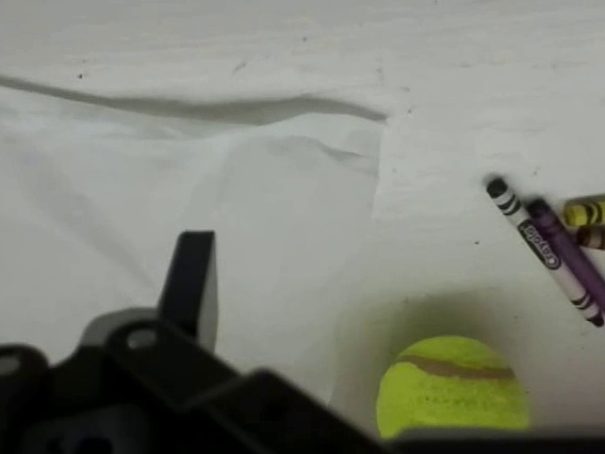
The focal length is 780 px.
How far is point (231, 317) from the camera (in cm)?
35.1
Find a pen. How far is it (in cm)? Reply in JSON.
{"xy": [496, 187], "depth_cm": 32.7}
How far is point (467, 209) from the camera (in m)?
0.333
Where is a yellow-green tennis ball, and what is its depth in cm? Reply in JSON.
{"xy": [450, 384], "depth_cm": 32.3}
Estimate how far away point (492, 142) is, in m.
0.321
